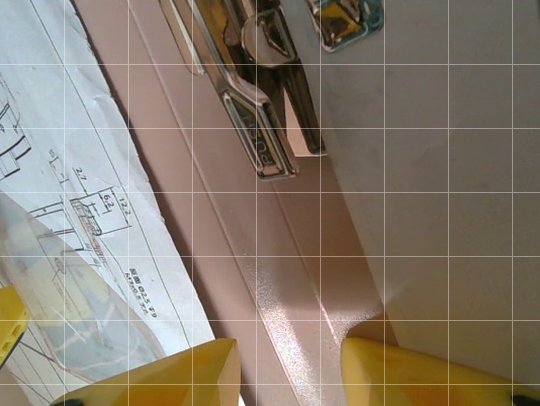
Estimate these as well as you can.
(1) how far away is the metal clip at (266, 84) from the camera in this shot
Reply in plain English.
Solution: Seen from the camera, the metal clip at (266, 84) lies at a depth of 0.067m.
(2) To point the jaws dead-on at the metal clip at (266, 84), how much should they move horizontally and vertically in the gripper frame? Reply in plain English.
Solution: Aligning the claw with the metal clip at (266, 84) in the gripper's frame takes 0.005m left and 0.061m up.
